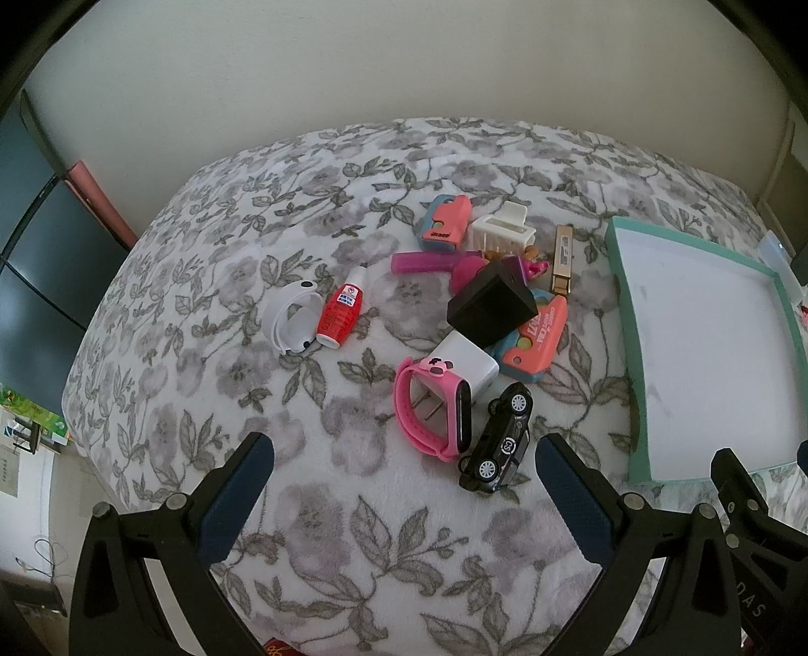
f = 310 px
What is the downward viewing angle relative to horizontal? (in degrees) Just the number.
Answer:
58
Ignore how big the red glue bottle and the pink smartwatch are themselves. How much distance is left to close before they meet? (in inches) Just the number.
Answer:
2.4
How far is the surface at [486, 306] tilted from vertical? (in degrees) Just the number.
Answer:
23
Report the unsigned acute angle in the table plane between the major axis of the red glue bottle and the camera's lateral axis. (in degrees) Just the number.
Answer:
75
